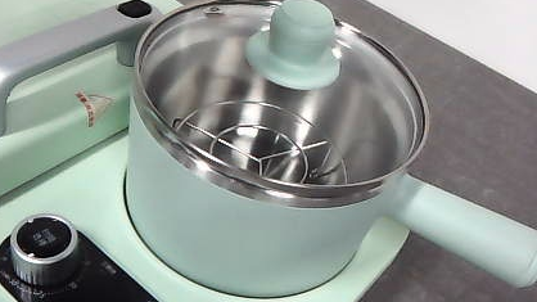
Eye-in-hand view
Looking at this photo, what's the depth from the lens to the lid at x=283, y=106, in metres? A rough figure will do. about 0.37 m
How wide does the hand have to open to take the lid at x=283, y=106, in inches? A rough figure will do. about 4 in
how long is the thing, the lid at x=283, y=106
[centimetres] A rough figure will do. about 15 cm
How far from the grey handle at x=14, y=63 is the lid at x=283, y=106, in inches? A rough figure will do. about 6 in
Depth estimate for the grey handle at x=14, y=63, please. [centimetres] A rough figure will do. about 30 cm
